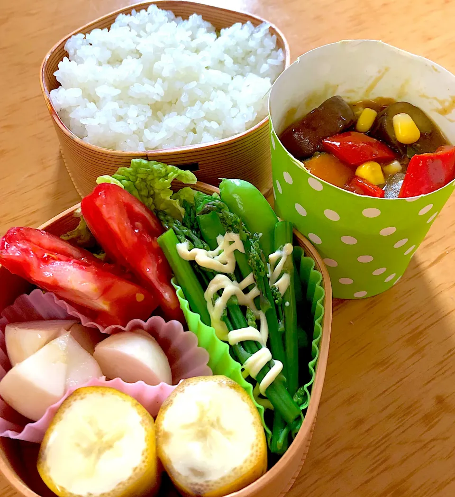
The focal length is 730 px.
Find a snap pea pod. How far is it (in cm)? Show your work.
Location: (250, 210)
Edge pixels: (228, 179), (274, 245)
Apparent size = sqrt((274 - 228)^2 + (245 - 179)^2) = 80 px
Actual size: about 2.9 cm
Distance from the camera = focal length * actual size / apparent size = 730 * 2.9 / 80 = 26.5 cm
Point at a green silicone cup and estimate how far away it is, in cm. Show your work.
Location: (222, 348)
Edge pixels: (209, 360), (323, 294)
Apparent size = sqrt((323 - 209)^2 + (360 - 294)^2) = 132 px
Actual size: about 4.5 cm
Distance from the camera = focal length * actual size / apparent size = 730 * 4.5 / 132 = 24.9 cm
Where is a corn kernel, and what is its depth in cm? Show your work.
Location: (405, 128)
Edge pixels: (396, 114), (413, 142)
Apparent size = sqrt((413 - 396)^2 + (142 - 114)^2) = 33 px
Actual size: about 1.2 cm
Distance from the camera = focal length * actual size / apparent size = 730 * 1.2 / 33 = 26.5 cm
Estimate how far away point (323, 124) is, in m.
0.274
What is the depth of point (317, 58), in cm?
27.2
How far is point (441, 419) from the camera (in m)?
0.257
